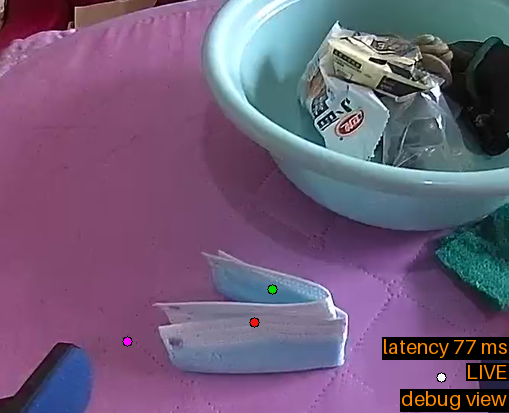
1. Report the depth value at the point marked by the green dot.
Around 23.7 cm
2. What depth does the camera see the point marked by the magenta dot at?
Around 26.9 cm
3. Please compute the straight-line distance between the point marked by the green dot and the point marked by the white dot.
Around 11.0 cm
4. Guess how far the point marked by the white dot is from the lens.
Around 23.7 cm
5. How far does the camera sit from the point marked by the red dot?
Around 22.4 cm
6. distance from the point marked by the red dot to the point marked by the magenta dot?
Around 9.2 cm
